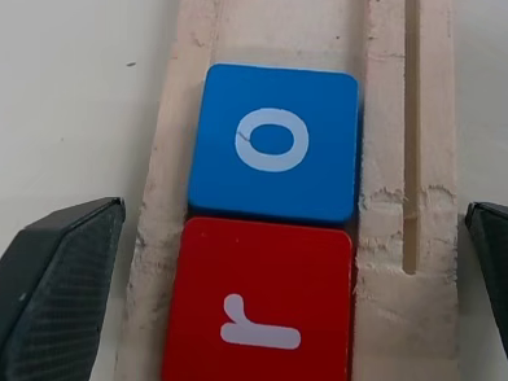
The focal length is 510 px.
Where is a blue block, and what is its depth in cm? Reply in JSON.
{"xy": [276, 150], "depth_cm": 9.7}
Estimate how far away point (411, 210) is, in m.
0.098
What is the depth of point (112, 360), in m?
0.105
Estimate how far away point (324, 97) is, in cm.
10.0
